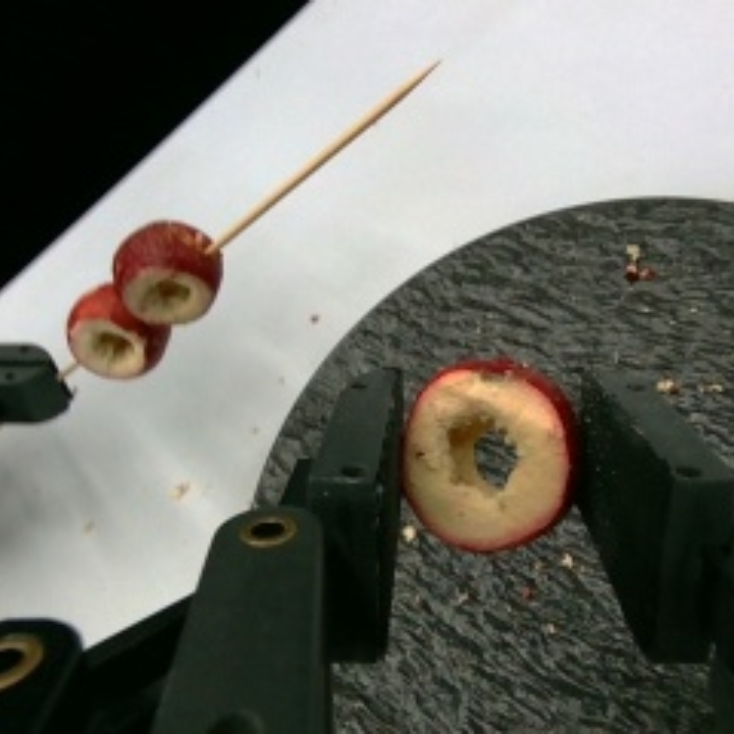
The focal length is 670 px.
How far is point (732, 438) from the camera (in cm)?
17.6
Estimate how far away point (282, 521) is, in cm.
6.9
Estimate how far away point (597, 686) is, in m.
0.160
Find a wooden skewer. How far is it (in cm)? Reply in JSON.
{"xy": [402, 90], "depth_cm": 36.4}
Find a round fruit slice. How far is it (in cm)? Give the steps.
Position in the image: (487, 399)
Edge pixels: (490, 362), (490, 548)
Apparent size = 548 − 362 = 186 px
Actual size ≈ 2.7 cm
Distance = focal length × actual size ÷ apparent size = 670 × 2.7 ÷ 186 = 9.7 cm
